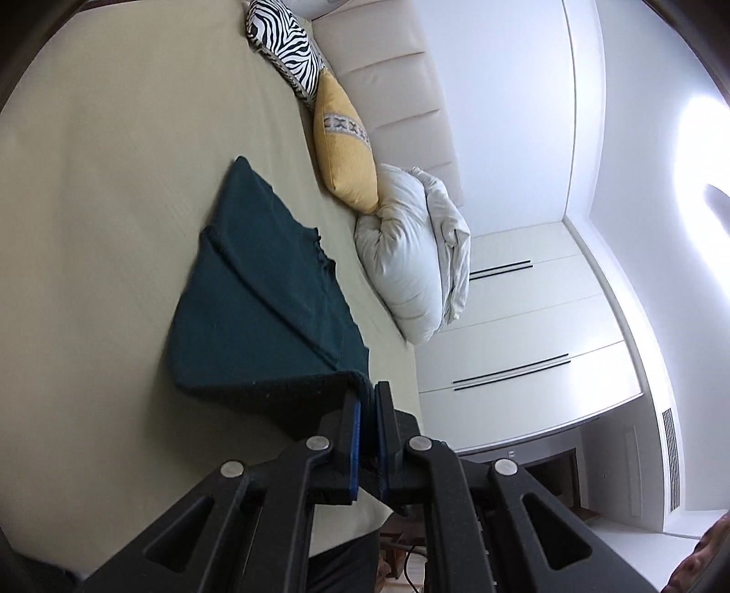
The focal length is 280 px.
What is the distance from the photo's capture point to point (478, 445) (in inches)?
65.77

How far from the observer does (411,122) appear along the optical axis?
55.83 inches

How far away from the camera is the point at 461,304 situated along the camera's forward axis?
3.475 ft

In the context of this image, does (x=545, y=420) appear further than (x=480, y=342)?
No

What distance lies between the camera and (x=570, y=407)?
1.514 m

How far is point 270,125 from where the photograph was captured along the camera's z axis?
1.284 feet

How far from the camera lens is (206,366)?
0.201m

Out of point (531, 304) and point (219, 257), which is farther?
point (531, 304)

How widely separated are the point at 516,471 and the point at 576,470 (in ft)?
12.581

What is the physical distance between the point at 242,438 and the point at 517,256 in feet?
8.632

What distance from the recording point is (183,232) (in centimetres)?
20.2

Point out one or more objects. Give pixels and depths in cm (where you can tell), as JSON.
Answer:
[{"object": "dark teal knit garment", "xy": [255, 310], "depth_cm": 28.6}, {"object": "beige bed", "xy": [114, 191]}, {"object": "bundled white duvet", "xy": [415, 255], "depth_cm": 78.8}, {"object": "yellow cushion", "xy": [344, 150], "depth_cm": 57.5}, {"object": "zebra cushion", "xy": [285, 41]}]

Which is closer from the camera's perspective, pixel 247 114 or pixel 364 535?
pixel 247 114

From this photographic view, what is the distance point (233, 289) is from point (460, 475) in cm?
25.5

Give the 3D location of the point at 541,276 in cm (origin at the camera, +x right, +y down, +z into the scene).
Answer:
(153.3, -34.7, 207.9)

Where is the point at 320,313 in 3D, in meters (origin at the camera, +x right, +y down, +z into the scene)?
(-0.071, -0.005, 0.439)

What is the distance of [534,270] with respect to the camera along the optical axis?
6.983 feet

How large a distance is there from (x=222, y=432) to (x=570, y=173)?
113.37 inches
